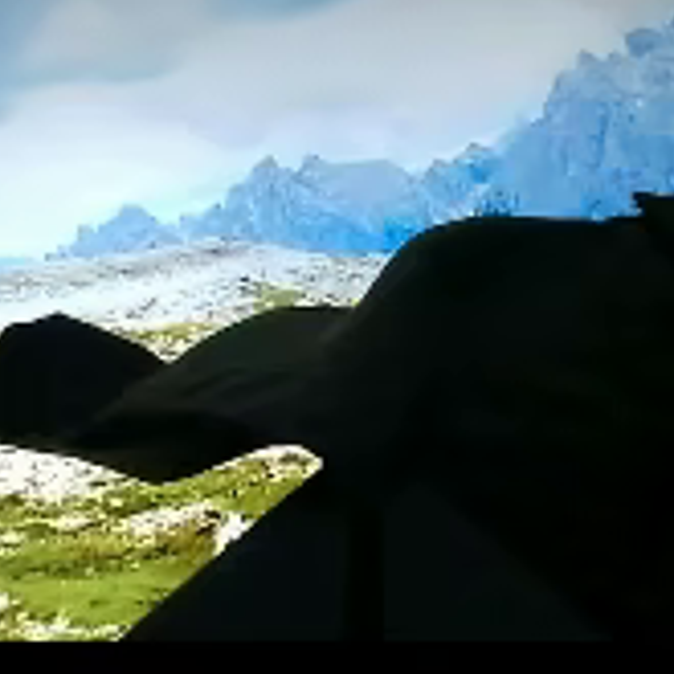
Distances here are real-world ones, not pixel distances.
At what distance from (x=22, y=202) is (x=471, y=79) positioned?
0.251 meters

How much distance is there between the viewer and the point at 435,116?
0.536 metres

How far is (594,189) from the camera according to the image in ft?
1.746

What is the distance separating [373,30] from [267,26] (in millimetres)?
59

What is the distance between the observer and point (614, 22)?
56.2 cm

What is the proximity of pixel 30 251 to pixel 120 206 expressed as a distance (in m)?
0.050

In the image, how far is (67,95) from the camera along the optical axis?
523mm

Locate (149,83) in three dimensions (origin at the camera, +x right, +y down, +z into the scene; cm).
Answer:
(-10.1, -13.7, 52.9)

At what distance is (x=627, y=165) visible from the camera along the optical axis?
0.536 m

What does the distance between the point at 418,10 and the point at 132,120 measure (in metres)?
0.173

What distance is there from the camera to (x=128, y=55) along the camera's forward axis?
53.3 centimetres

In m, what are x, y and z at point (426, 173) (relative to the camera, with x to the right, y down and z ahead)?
(0.048, -0.088, 0.527)

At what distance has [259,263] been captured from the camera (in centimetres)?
50.8

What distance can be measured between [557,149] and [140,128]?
22.7cm

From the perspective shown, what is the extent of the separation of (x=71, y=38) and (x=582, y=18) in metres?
0.288

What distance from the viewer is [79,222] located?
504mm

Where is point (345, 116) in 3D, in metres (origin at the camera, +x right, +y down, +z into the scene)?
(0.004, -0.120, 0.532)

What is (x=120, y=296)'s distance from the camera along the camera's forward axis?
49.8 cm
